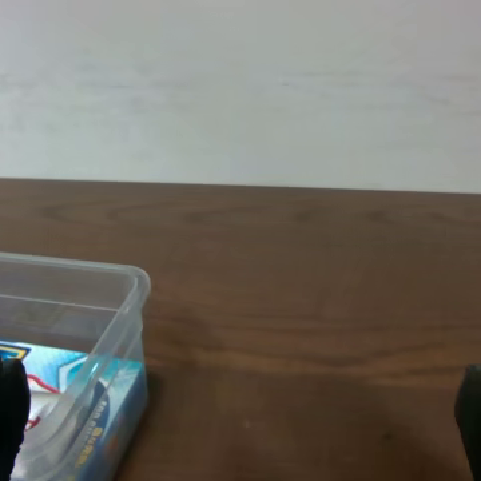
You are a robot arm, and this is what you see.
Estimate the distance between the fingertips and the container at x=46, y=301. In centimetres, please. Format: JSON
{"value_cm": 24.6}
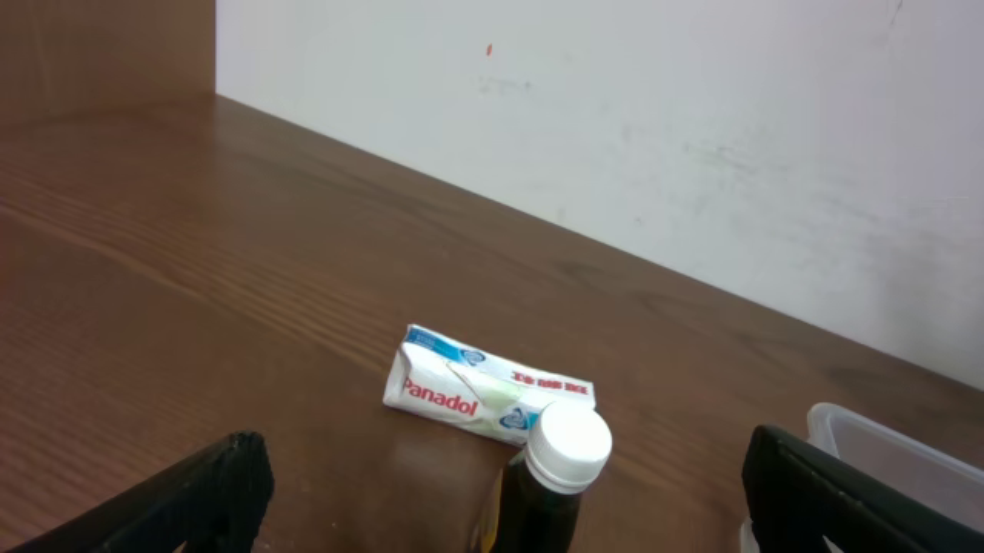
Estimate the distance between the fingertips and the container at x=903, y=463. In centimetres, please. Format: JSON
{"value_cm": 27.9}
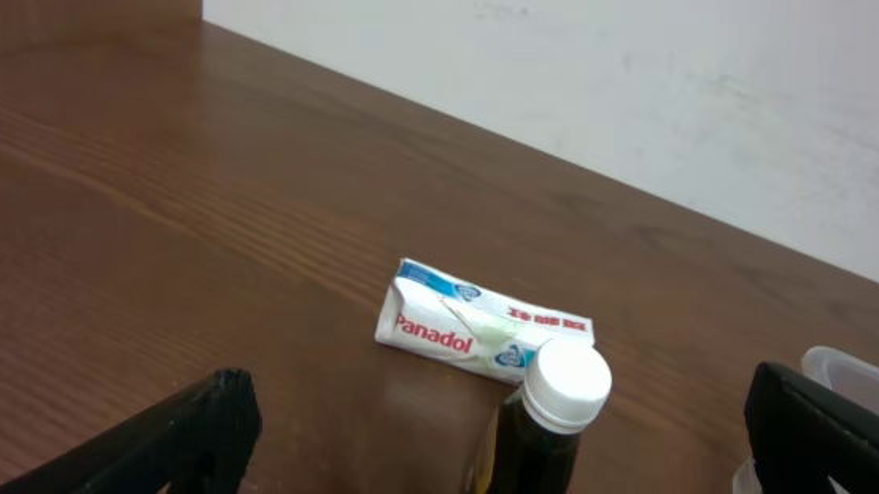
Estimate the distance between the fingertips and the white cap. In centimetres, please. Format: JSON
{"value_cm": 9.5}
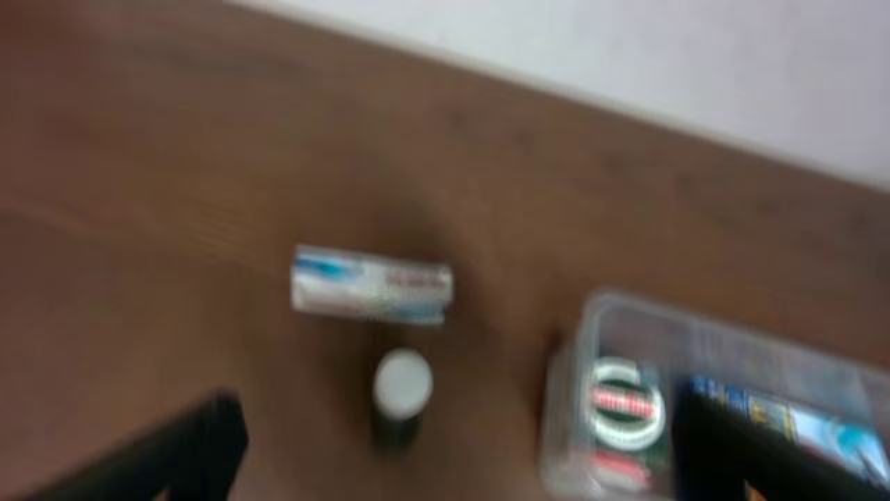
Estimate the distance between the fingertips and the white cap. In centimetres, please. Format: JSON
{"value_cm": 15.6}
